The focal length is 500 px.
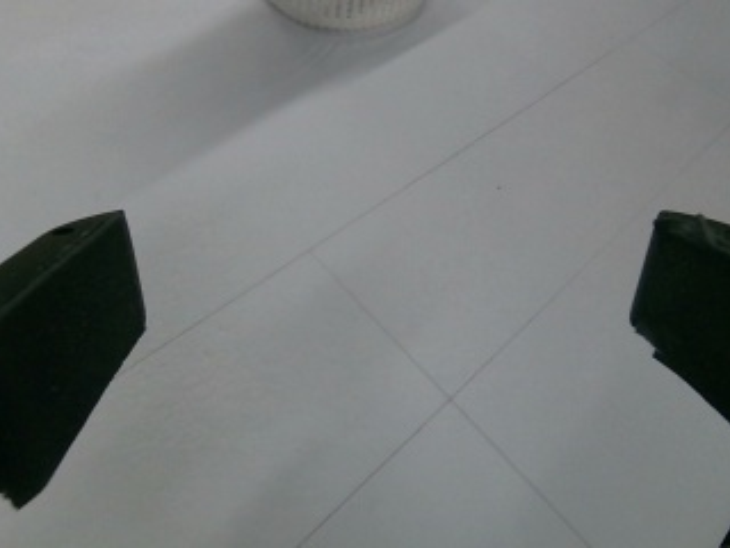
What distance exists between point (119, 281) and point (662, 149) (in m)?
0.328

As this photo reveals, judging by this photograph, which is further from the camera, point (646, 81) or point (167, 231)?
point (646, 81)

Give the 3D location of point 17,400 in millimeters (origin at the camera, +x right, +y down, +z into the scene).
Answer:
(-43, 15, 59)

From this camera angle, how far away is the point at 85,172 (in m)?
0.241

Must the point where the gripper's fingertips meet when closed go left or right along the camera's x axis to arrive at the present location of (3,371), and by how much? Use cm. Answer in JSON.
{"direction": "left", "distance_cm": 4.6}

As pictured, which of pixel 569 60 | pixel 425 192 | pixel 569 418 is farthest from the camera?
pixel 569 60

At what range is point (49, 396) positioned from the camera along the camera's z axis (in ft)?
0.212

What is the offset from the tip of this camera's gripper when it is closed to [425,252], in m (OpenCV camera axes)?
(0.027, -0.006, 0.136)

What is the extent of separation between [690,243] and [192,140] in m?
0.241

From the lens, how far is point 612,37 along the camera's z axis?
0.363 meters

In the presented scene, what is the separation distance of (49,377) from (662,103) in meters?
0.381

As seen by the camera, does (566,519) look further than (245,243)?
No

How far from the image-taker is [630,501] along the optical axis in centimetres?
19.6

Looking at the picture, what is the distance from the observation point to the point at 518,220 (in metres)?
0.263

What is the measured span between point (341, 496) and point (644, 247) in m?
0.202

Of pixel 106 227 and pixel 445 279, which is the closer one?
pixel 106 227

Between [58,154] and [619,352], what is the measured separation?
0.288 metres

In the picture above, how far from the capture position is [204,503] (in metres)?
0.174

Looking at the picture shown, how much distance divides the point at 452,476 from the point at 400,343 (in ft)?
0.188

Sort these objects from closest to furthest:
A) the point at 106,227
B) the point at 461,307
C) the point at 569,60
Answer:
the point at 106,227, the point at 461,307, the point at 569,60

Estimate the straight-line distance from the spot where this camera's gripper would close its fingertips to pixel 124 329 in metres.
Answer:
0.052

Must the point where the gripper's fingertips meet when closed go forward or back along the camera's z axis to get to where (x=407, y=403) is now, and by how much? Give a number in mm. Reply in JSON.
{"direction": "forward", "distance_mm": 96}

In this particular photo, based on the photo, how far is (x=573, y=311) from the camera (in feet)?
0.781

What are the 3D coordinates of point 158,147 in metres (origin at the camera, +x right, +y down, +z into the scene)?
(-0.107, -0.066, 0.255)

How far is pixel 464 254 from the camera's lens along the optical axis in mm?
247

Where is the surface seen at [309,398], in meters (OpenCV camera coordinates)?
(-0.023, 0.050, 0.199)

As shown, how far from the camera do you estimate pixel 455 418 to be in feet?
0.667
